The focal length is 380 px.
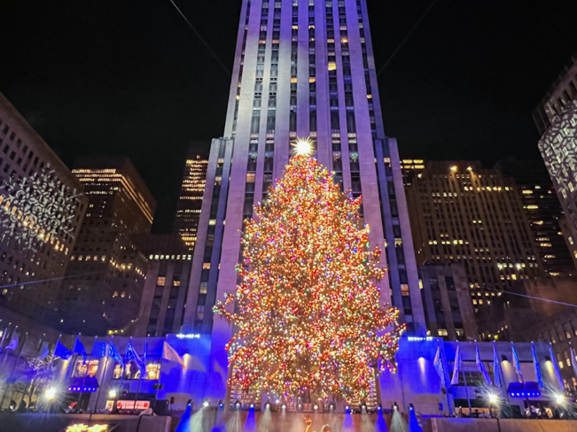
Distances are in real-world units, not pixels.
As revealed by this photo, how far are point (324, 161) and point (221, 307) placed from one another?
2249 centimetres

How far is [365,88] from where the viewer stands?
4920 centimetres

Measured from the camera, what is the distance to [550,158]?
68.7 metres

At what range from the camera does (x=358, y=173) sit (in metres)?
43.0

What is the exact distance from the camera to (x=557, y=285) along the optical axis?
64.2 meters

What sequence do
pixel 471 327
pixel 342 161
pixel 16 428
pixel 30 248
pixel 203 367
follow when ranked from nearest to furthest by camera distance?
pixel 16 428 < pixel 203 367 < pixel 342 161 < pixel 471 327 < pixel 30 248

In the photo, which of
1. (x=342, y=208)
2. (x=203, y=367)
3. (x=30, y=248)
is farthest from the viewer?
(x=30, y=248)

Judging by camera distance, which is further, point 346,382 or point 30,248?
point 30,248

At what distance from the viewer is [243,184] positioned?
42.5 m

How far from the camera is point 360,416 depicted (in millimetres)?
18295

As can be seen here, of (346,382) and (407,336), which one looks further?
(407,336)

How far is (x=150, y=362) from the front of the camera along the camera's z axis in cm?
3562

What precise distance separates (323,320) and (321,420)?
4.54 metres

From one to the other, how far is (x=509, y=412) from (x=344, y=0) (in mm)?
58532

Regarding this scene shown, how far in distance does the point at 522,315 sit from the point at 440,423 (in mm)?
63952

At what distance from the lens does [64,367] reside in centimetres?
3410

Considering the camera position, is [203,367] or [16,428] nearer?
[16,428]

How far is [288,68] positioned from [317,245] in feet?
123

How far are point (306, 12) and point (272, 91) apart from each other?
1608cm

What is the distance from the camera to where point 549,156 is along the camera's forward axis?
69112 mm

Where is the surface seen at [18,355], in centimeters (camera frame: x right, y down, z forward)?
(-3071, 1585, 4283)

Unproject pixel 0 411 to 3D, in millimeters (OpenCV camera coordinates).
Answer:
(-13791, 9354, 18055)

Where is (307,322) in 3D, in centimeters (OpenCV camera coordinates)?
(95, 542, 1914)
